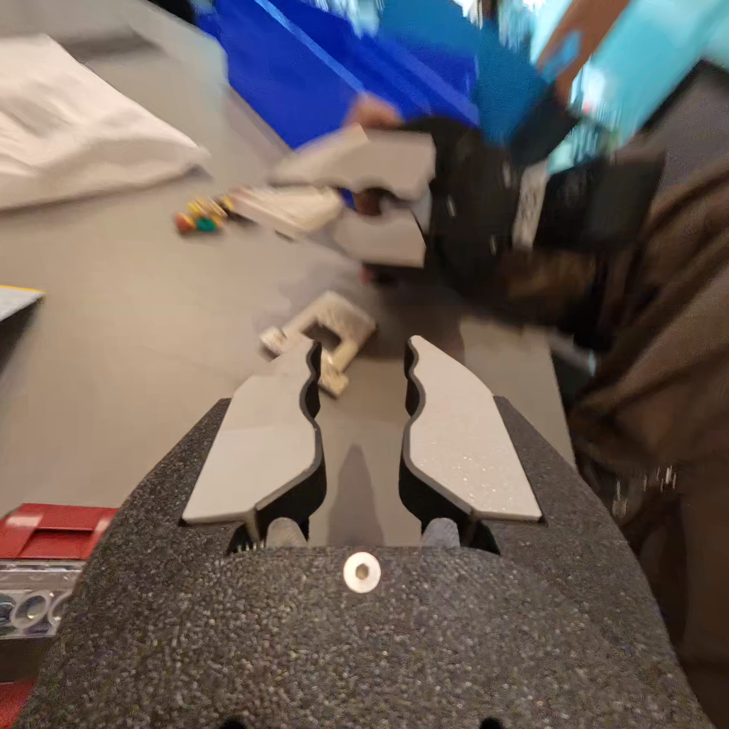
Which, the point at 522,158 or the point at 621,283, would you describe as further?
the point at 522,158

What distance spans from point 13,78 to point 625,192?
457 mm

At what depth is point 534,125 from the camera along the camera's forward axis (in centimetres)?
75.8

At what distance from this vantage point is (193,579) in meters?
0.05

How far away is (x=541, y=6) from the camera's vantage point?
3023 millimetres

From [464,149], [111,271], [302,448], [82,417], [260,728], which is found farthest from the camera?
[111,271]

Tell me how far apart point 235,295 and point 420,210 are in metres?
0.14

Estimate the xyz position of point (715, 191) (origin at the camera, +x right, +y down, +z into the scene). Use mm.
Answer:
(282, -139, 246)

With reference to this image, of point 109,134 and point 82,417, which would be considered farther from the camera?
point 109,134

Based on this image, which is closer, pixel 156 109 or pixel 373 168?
pixel 373 168

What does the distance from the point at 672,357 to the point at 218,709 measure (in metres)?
0.31

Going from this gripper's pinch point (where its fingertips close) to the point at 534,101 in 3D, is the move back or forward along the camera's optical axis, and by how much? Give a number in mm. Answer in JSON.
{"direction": "forward", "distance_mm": 524}

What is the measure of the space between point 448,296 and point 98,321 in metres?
0.29

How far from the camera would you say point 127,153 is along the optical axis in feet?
0.77

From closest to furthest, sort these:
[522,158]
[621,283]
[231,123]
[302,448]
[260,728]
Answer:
[260,728] → [302,448] → [621,283] → [231,123] → [522,158]

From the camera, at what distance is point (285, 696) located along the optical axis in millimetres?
38

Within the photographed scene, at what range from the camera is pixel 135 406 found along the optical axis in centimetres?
16.2

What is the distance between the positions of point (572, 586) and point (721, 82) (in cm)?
82.2

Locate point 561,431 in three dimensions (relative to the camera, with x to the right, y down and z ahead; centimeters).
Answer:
(17.9, 6.1, 27.8)

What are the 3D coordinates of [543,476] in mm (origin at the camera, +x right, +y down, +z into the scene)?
(40, 25, 69)

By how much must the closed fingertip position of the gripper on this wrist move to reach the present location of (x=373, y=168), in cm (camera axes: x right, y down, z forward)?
(0.5, -9.6, 2.1)

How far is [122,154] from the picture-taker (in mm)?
234

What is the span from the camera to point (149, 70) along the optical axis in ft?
1.18

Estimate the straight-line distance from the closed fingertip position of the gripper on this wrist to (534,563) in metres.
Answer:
0.10

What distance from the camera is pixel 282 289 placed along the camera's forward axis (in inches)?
9.72

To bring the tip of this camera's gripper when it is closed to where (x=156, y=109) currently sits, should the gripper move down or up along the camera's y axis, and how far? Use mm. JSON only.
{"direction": "up", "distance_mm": 259}

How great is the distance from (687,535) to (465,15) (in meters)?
0.92
